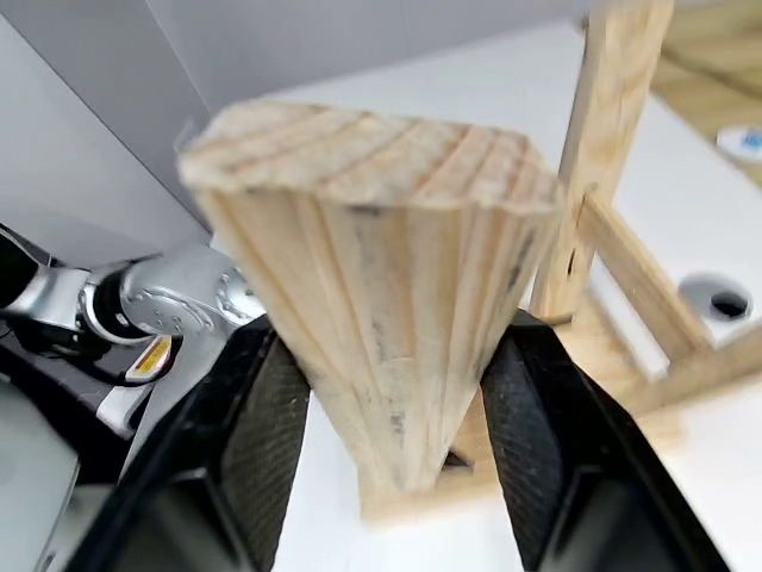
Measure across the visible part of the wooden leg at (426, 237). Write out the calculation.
True size ≈ 5.5 cm
Endpoints: (276, 329), (545, 166)
Size in pixels = √((545 - 276)² + (329 - 166)²) = 315 px
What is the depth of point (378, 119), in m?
0.064
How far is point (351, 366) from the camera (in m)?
0.074
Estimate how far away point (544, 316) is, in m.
0.315
